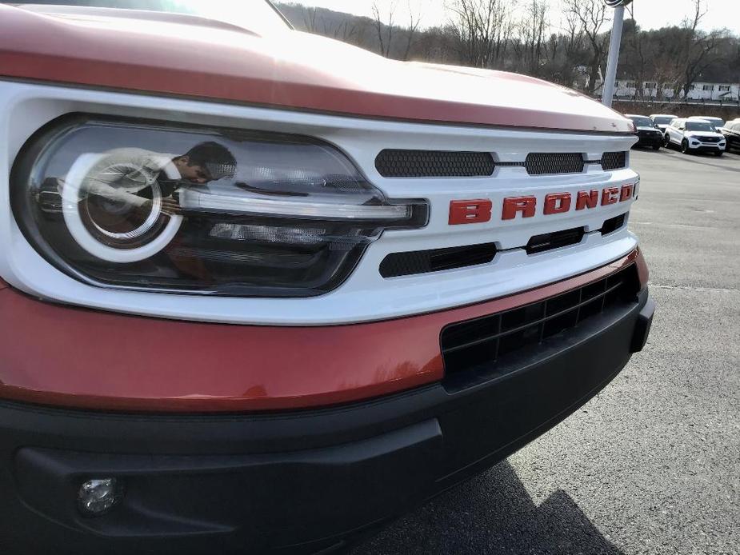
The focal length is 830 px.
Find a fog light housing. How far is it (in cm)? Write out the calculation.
Pixel: (99, 496)
Edges: (78, 506), (122, 485)
Apparent size = sqrt((122 - 78)**2 + (506 - 485)**2) = 49 px
Physical size ~ 6.7 cm
Depth = focal length * physical size / apparent size = 830 * 6.7 / 49 = 113.5 cm
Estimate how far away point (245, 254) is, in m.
1.192
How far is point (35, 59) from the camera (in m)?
1.058
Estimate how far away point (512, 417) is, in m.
1.446
